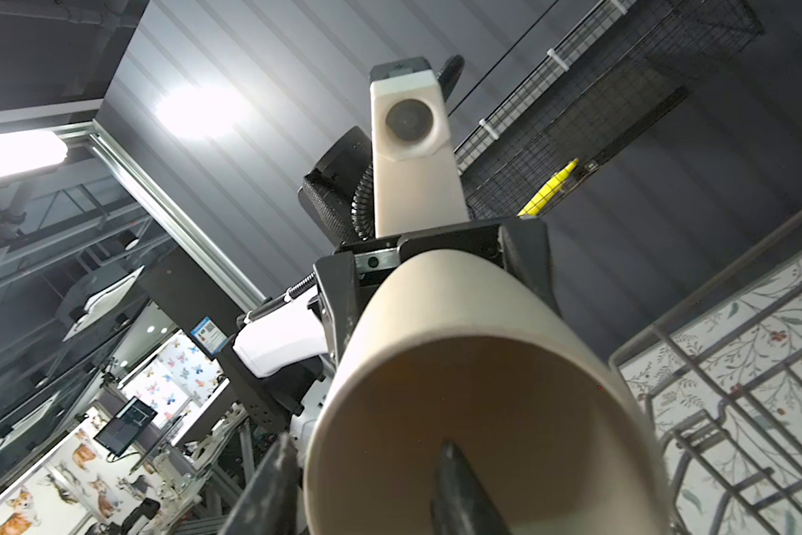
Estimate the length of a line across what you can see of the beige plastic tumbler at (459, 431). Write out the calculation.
Physical size ≈ 6.5 cm
Edge pixels: (314, 431), (650, 431)
Size in the image = 650 - 314 = 336 px
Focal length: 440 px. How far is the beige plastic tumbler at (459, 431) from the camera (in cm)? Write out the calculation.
Distance from the camera = focal length * physical size / size in the image = 440 * 6.5 / 336 = 8.5 cm
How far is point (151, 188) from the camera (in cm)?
85.1
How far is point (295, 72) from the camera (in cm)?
72.1
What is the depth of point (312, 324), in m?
0.410
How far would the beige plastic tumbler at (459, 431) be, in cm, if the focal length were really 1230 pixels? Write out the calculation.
Distance from the camera = focal length * physical size / size in the image = 1230 * 6.5 / 336 = 23.8 cm
